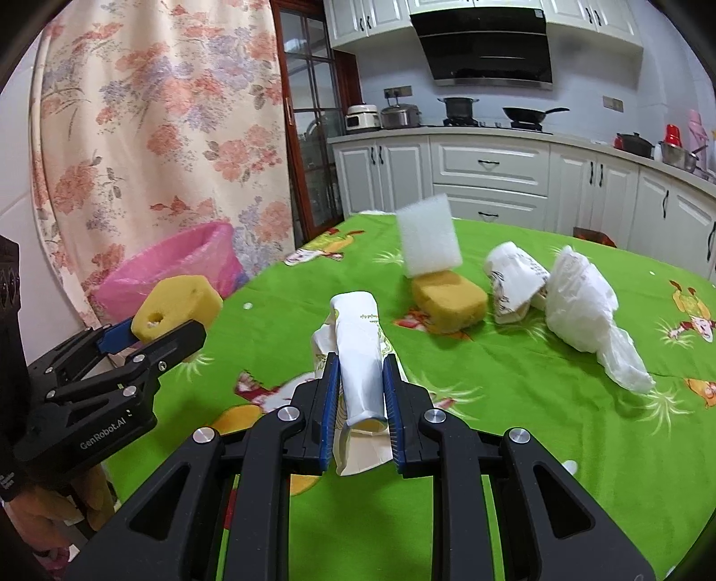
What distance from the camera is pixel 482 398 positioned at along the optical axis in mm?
168

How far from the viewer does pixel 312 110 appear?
184.9 centimetres

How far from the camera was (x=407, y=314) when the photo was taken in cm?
26.0

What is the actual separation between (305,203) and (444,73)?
147.8 centimetres

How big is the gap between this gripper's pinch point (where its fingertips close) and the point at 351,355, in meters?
0.014

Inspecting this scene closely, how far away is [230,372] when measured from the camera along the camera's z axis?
0.227 meters

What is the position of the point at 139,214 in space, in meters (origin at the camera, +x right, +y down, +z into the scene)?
(-0.471, -0.173, 0.431)

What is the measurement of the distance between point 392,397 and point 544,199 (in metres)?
1.670

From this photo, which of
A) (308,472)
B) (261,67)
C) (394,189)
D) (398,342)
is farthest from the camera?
(394,189)

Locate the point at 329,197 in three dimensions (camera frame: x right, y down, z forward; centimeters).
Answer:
(-25.5, -82.8, 222.9)

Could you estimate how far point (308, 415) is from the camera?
78 mm

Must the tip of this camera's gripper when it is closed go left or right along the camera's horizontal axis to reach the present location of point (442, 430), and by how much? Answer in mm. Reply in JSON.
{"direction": "right", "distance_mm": 22}

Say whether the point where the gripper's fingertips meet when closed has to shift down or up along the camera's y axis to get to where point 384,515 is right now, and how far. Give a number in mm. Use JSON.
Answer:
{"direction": "down", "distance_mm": 84}

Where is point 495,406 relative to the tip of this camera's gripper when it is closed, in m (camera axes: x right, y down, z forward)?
(0.091, 0.039, 0.031)

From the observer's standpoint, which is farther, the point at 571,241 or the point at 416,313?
the point at 571,241

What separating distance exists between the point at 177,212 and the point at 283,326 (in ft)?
1.450

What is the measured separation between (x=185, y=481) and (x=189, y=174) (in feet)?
2.018

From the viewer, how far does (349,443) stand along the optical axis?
10.6 centimetres

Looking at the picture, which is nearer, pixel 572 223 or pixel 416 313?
pixel 416 313

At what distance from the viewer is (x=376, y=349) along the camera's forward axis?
12.5cm

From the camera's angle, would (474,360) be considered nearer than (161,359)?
No

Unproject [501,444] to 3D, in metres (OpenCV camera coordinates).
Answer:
(0.040, 0.042, 0.062)

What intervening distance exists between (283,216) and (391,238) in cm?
45.3

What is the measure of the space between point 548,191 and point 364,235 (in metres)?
1.396

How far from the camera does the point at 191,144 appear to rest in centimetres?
45.5

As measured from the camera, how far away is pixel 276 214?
0.739 m

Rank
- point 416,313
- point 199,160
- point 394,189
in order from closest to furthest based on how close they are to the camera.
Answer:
1. point 416,313
2. point 199,160
3. point 394,189
